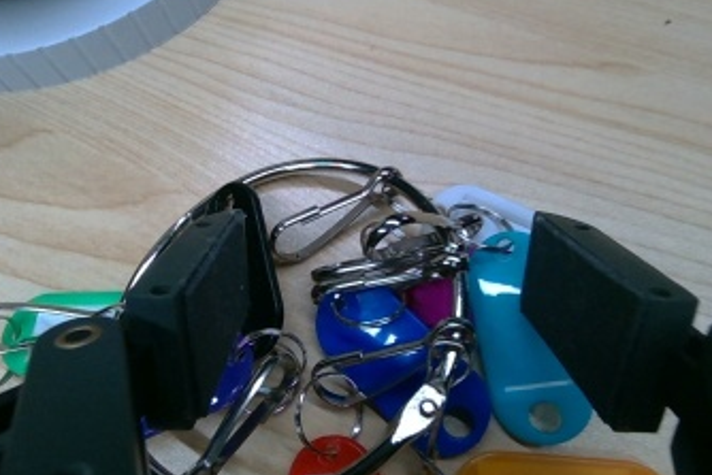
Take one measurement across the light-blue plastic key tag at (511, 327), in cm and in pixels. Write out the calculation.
True span ≈ 4.5 cm
Edges: (483, 250), (554, 442)
Span in pixels = sqrt((554 - 483)^2 + (442 - 250)^2) = 205 px
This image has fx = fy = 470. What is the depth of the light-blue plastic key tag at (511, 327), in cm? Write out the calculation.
Distance = focal length * true span / span in pixels = 470 * 4.5 / 205 = 10.3 cm
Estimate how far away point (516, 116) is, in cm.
13.9
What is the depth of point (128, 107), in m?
0.151
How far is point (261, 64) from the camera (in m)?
0.154
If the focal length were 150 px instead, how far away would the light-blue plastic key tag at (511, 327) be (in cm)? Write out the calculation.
Distance = focal length * true span / span in pixels = 150 * 4.5 / 205 = 3.3 cm
